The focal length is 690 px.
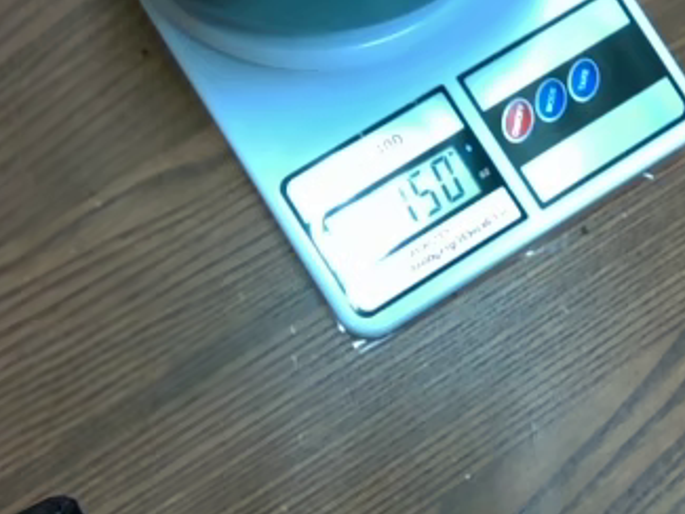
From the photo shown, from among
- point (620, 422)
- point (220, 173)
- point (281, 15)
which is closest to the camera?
point (281, 15)

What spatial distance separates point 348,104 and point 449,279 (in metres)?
0.070

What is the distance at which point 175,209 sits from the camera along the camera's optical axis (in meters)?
0.263

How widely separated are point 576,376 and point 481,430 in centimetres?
3.9

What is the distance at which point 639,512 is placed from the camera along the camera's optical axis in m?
0.219

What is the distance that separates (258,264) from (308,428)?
62mm

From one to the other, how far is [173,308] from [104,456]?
0.183 feet

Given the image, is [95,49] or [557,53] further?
[95,49]

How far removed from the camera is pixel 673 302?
0.770 ft

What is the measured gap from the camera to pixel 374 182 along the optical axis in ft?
0.780

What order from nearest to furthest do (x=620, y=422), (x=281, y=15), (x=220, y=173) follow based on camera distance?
(x=281, y=15)
(x=620, y=422)
(x=220, y=173)

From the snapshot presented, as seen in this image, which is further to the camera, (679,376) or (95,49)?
(95,49)

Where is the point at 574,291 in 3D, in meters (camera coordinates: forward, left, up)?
(0.239, -0.084, -0.012)

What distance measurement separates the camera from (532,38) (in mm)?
242

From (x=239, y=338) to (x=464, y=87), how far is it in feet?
0.391

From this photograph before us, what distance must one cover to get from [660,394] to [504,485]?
0.064 meters

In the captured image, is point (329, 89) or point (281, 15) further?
point (329, 89)

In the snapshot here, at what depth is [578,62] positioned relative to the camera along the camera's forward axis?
0.786ft

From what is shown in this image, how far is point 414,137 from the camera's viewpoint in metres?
0.239

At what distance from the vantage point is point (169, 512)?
0.237 metres

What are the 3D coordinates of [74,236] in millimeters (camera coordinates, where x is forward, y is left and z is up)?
(265, 97, 7)

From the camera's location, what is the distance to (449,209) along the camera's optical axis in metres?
0.234

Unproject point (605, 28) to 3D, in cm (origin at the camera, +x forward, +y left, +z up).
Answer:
(24.1, -9.5, 8.2)
